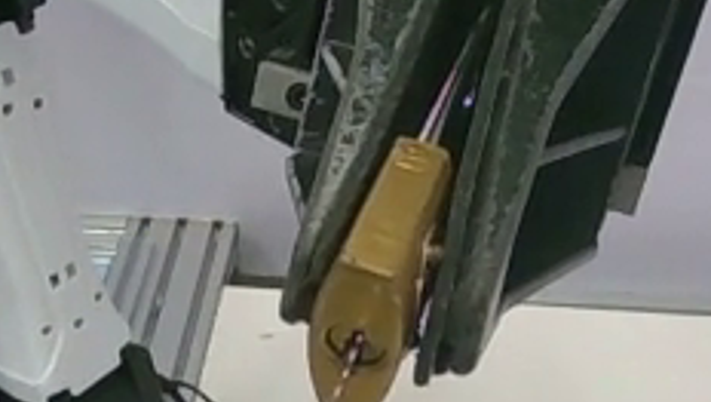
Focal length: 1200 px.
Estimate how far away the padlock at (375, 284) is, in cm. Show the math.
True span: about 1.3 cm
Opposite edges: (331, 270), (421, 300)
Span in pixels = sqrt((421 - 331)^2 + (300 - 270)^2) = 95 px
Depth = focal length * true span / span in pixels = 1200 * 1.3 / 95 = 16.4 cm
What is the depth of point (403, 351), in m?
0.157
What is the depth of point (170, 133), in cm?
92.1
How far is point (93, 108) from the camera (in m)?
0.913
